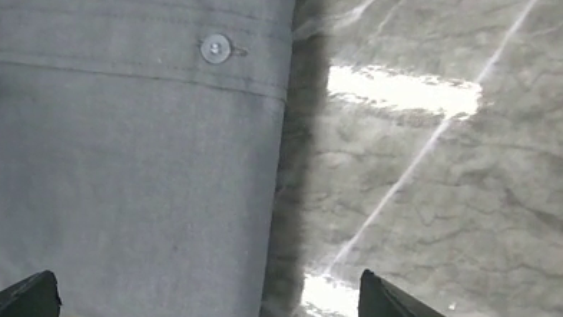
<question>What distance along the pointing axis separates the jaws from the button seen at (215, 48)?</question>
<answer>Close to 12.9 cm.</answer>
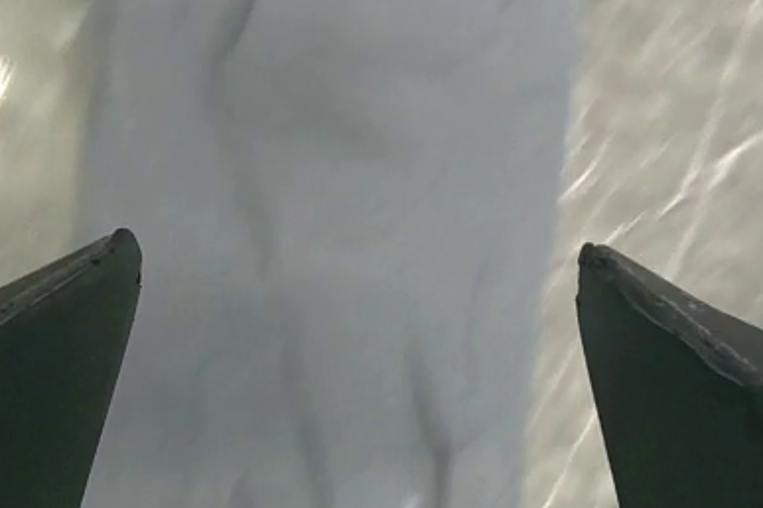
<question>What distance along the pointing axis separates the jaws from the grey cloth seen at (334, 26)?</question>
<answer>Close to 21.6 cm.</answer>
